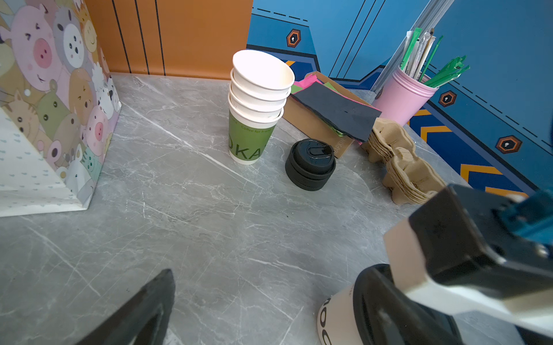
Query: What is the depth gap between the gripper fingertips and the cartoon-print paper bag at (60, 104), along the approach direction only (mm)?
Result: 145 mm
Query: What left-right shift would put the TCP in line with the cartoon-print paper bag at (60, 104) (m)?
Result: Left 0.210 m
